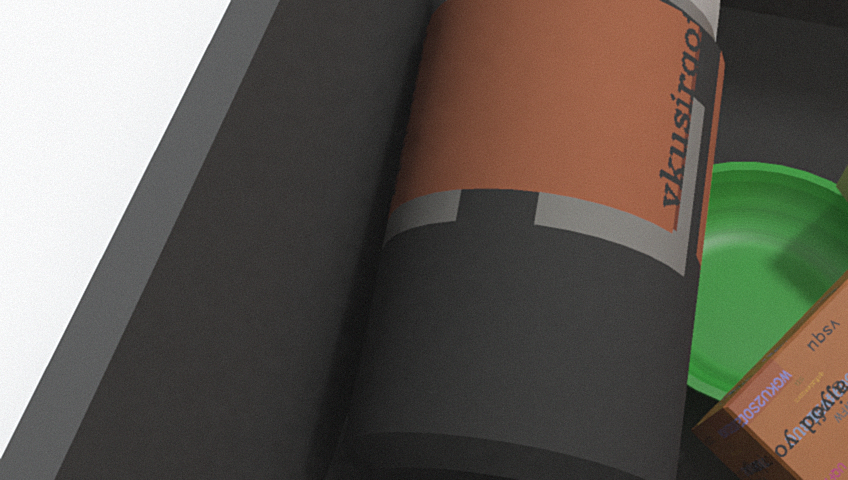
How far away does the spot at 184,427 sit from the point where this was shot? Approx. 22.7 centimeters.
What's the camera depth reading for the spot at 584,6? Approx. 32.2 centimeters.
Depth-wise, the spot at 514,414 or the spot at 753,170: which comes first? The spot at 514,414.
Who's closer to the camera, the spot at 771,320 or the spot at 484,5? The spot at 484,5.
